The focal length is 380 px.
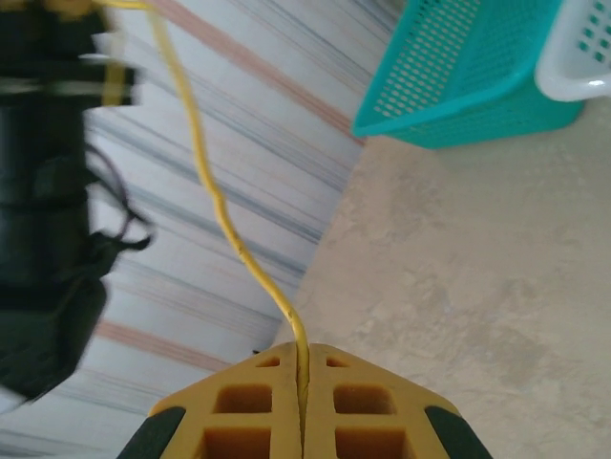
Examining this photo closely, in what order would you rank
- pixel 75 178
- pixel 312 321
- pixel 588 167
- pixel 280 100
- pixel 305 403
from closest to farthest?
pixel 305 403, pixel 75 178, pixel 588 167, pixel 312 321, pixel 280 100

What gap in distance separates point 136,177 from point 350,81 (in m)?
0.445

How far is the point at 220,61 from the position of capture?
653mm

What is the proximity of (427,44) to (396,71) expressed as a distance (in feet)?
0.205

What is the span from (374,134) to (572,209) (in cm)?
21.3

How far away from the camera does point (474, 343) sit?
1.077ft

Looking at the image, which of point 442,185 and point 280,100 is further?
point 280,100

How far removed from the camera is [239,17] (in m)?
0.657

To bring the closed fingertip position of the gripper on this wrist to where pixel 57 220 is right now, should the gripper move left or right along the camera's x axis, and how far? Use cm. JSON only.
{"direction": "left", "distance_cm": 13.9}

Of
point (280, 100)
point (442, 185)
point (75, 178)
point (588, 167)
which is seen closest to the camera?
point (75, 178)

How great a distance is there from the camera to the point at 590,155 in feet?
1.022

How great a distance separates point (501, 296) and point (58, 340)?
1.104ft

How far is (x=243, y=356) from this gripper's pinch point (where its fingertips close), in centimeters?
66.9

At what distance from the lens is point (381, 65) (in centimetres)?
50.4

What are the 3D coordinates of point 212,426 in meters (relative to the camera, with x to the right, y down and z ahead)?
(-0.014, 0.032, 0.059)

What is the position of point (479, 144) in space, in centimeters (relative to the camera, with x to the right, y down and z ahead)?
(20.3, -9.5, 43.1)

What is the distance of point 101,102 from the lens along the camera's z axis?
0.194 m

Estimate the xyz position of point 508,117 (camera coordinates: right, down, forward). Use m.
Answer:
(0.187, -0.100, 0.340)

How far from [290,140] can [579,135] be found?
47.8 centimetres

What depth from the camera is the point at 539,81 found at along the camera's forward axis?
0.819 ft

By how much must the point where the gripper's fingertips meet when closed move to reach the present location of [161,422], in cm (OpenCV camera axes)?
(-2.3, -0.3, -3.4)

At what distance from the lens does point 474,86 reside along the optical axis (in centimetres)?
48.0

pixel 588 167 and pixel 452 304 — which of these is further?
pixel 452 304

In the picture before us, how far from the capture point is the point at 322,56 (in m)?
0.721

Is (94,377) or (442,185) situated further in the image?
(94,377)

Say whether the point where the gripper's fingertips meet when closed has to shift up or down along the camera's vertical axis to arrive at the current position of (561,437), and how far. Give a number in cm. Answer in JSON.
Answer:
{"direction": "down", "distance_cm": 10.4}

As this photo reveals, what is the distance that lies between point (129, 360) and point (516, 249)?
617mm
